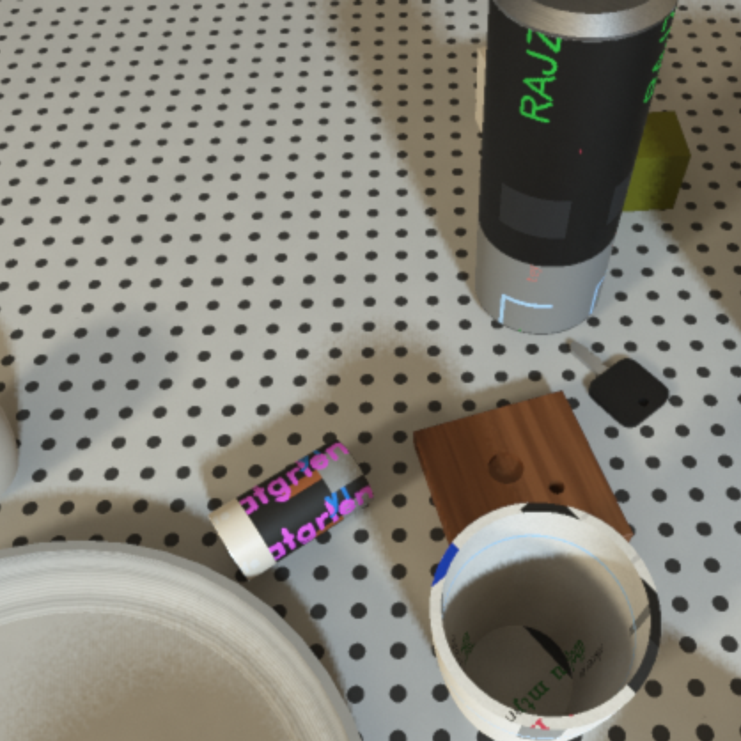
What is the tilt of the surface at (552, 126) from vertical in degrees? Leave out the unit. 0
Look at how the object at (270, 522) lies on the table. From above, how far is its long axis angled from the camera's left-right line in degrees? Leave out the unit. 33
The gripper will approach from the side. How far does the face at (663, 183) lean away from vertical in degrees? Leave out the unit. 0
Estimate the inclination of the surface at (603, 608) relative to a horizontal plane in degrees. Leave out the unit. 85
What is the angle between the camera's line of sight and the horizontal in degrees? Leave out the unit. 54
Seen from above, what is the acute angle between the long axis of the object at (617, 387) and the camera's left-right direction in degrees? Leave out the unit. 53
